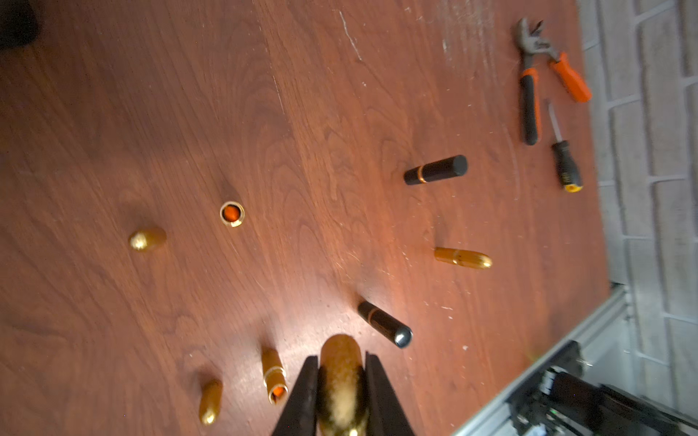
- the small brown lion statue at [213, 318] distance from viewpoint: can't see any small brown lion statue
- the surface at [169, 118] depth estimate: 22.2 cm
- the surface at [434, 356] z distance from camera: 35.1 cm
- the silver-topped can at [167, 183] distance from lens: not in frame
- rounded gold lipstick cap (x, y): [341, 385]
